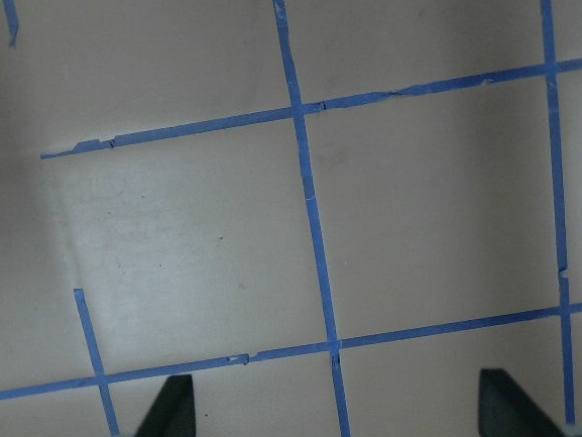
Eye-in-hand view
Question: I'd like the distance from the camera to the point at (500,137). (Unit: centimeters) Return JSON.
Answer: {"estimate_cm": 44.4}

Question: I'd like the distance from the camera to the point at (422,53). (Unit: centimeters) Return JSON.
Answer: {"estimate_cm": 43.0}

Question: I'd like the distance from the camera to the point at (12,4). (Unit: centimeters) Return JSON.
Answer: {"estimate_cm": 43.0}

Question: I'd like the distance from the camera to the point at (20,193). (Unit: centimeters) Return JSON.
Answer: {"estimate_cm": 46.4}

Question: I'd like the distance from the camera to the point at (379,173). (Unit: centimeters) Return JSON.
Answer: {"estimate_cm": 45.3}

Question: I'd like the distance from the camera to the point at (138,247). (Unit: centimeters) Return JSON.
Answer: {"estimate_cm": 47.2}

